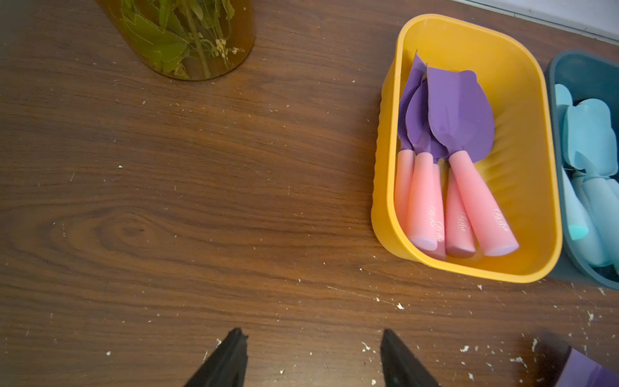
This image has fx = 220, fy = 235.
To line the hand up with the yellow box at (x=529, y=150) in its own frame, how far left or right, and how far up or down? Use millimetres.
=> right by 234, up by 31
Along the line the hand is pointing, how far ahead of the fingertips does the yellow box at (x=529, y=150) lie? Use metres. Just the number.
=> 0.166
